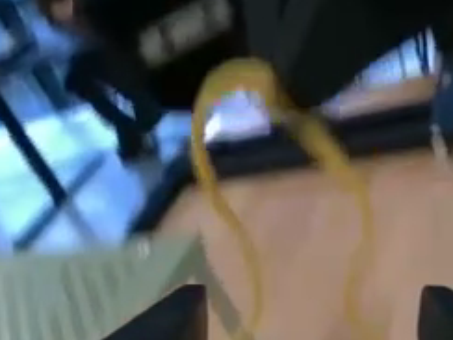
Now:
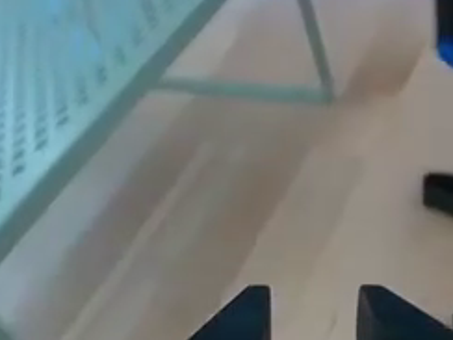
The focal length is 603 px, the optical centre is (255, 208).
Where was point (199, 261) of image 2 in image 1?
out of view
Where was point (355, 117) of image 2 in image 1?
out of view
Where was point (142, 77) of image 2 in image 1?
out of view
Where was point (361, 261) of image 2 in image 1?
out of view
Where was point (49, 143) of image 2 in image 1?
out of view
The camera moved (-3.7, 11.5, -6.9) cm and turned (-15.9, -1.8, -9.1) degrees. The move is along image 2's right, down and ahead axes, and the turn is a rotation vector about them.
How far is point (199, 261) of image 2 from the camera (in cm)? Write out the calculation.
Match in image 1: out of view, so can't triangulate
Depth ≈ 40.7 cm
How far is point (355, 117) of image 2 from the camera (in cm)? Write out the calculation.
Match in image 1: out of view, so can't triangulate
Depth ≈ 46.1 cm
